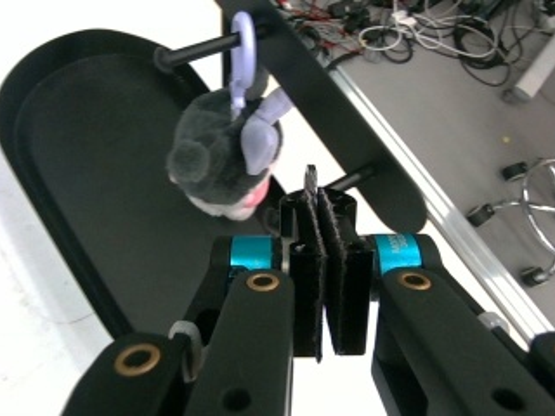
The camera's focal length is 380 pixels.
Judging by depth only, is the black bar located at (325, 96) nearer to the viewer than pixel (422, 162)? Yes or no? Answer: yes
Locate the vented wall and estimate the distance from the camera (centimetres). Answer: not in frame
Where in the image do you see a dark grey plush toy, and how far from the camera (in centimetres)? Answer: (224, 160), 17.7 cm
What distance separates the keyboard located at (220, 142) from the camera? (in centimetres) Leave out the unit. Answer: not in the image
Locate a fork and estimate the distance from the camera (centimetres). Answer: no fork in this image
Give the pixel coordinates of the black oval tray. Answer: (82, 156)
